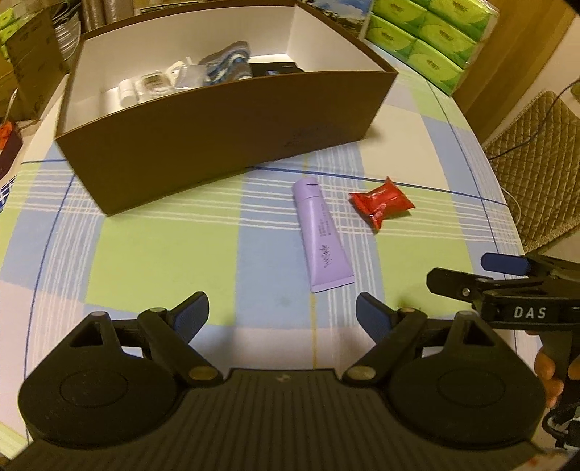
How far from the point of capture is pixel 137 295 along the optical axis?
21.3 cm

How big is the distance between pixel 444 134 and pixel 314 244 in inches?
13.87

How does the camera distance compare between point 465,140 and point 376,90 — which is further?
point 465,140

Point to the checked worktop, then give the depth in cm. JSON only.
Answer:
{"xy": [152, 253], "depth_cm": 23.3}

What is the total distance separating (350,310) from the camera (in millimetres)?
241

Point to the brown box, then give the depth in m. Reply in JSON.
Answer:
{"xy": [225, 137], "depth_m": 0.233}

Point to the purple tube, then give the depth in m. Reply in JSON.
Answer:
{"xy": [322, 236], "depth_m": 0.251}

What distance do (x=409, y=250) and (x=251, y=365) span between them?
206mm

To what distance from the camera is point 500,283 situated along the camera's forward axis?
13.2cm

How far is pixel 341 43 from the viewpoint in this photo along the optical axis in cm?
29.8

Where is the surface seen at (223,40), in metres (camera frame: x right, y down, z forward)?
(-0.095, -0.303, 0.345)

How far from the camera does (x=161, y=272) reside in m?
0.227

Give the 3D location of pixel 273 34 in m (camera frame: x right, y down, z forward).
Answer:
(-0.018, -0.333, 0.372)

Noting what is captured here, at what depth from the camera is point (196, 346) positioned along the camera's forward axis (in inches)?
8.00

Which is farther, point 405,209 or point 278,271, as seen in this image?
point 405,209

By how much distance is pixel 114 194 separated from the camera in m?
0.219

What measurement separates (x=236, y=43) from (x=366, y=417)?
430 mm

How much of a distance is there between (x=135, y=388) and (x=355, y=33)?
22.63 inches

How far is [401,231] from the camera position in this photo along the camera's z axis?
0.293 metres

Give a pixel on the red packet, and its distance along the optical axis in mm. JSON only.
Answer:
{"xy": [381, 202], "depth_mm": 276}

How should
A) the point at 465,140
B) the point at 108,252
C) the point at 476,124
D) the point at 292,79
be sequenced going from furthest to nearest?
the point at 476,124, the point at 465,140, the point at 108,252, the point at 292,79
